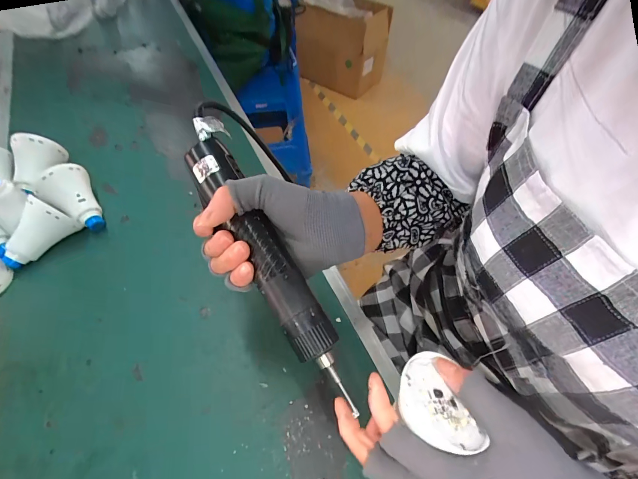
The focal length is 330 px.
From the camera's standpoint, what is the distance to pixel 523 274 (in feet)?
0.765

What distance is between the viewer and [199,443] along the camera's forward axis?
312 millimetres

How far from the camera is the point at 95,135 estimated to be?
56.9 cm

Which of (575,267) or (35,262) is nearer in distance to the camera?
(575,267)

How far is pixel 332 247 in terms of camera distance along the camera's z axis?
25.9 centimetres

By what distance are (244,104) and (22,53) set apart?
0.677 metres

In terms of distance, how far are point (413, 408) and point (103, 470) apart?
0.936 ft

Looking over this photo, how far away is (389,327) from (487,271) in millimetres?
243

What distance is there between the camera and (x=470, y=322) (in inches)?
15.64

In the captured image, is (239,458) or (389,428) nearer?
(389,428)

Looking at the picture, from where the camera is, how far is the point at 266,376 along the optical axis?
347 millimetres

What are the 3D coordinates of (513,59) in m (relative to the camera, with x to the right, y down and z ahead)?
(0.135, -0.124, 0.228)

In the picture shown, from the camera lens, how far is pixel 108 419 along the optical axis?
318 mm

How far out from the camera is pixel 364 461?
8.85 inches

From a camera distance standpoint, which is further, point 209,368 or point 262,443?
point 209,368

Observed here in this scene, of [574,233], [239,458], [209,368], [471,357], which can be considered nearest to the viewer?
[574,233]

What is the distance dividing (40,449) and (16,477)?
2.3cm

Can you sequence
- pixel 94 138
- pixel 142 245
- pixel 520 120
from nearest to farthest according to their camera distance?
pixel 520 120, pixel 142 245, pixel 94 138

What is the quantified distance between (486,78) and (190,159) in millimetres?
246

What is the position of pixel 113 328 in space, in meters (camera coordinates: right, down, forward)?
(-0.230, 0.100, 0.368)

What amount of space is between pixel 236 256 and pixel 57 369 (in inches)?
10.38

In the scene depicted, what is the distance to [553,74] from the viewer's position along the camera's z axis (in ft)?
0.693

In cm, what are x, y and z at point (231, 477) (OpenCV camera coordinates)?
(-7.9, 21.5, 29.6)
